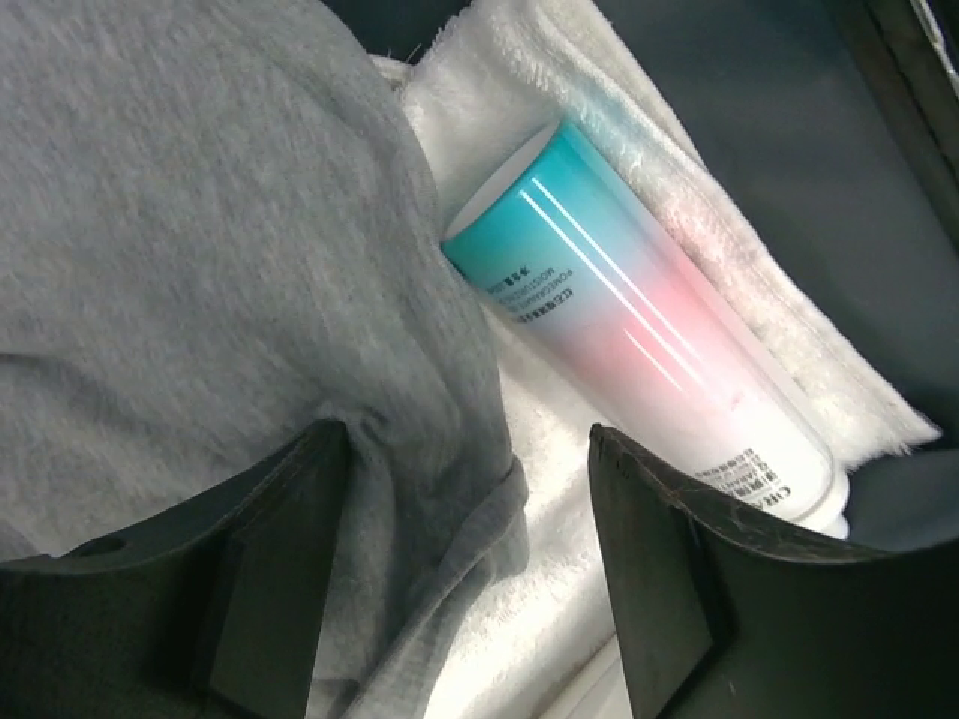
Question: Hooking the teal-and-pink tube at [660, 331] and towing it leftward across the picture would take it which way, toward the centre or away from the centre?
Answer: toward the centre

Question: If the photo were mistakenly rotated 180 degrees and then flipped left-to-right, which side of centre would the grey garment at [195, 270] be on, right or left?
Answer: left

